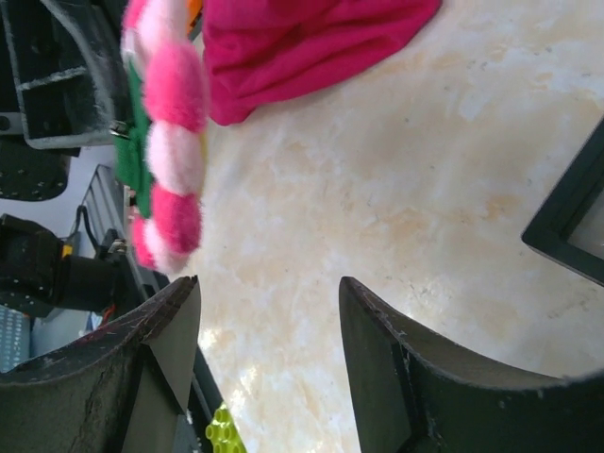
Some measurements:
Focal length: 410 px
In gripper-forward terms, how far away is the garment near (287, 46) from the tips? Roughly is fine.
The garment near (287, 46) is 22 cm ahead.
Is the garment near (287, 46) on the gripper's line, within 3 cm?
Yes
